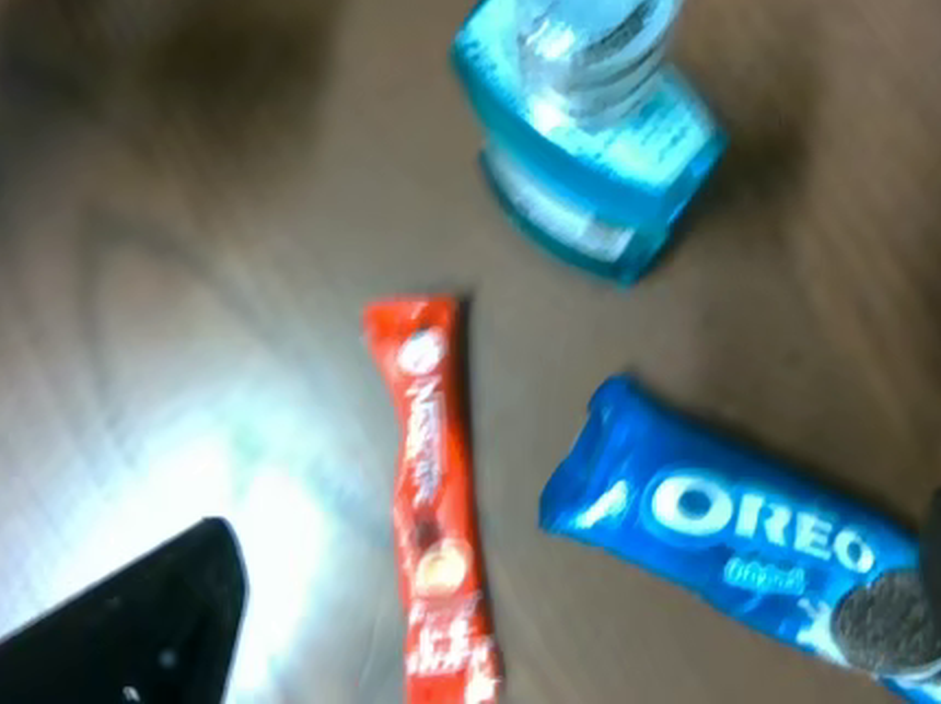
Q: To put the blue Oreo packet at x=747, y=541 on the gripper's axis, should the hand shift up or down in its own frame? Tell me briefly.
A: It's down in the gripper's frame.
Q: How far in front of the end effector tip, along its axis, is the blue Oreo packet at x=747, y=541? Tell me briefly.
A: Estimated 5.0 inches.
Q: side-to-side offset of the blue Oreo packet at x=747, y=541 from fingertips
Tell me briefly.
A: That's 2.6 inches to the right.
